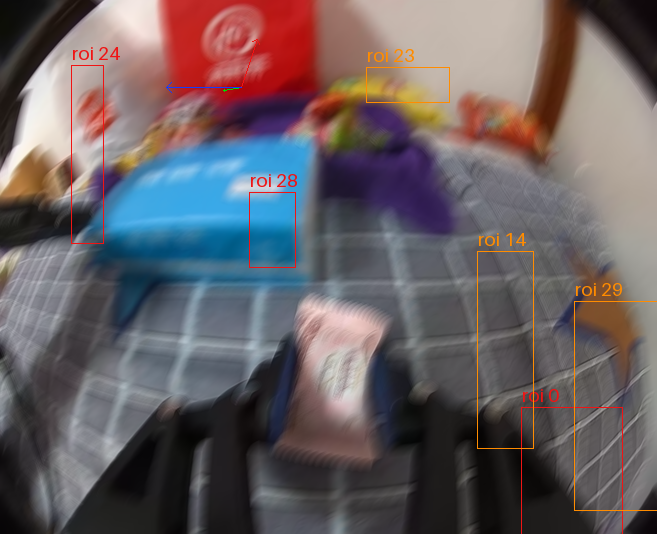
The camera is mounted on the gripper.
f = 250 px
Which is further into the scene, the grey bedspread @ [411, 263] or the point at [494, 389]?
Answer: grey bedspread @ [411, 263]
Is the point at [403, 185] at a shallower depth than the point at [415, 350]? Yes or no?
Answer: No
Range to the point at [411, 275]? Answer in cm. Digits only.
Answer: 15.4
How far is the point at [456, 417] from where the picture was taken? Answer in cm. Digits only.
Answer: 6.6
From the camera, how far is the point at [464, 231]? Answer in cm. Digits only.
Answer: 17.7
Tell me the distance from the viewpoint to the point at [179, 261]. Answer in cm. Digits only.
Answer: 12.6
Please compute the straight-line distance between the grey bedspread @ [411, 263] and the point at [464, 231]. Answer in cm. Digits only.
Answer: 6.1
